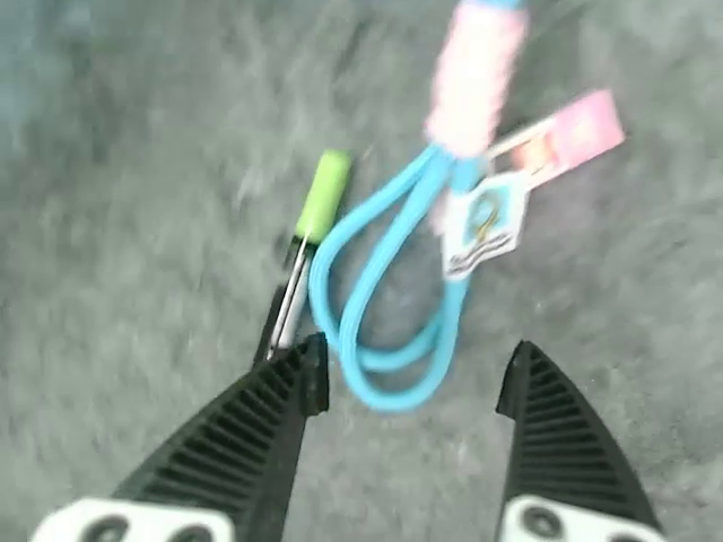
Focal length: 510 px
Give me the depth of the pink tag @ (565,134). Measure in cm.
15.2cm
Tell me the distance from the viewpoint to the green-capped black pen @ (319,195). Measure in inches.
6.0in
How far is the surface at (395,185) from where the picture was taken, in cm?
15.6cm
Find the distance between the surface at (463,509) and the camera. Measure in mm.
185mm
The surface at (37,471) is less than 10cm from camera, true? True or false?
false
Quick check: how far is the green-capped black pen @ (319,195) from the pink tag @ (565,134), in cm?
7.5cm
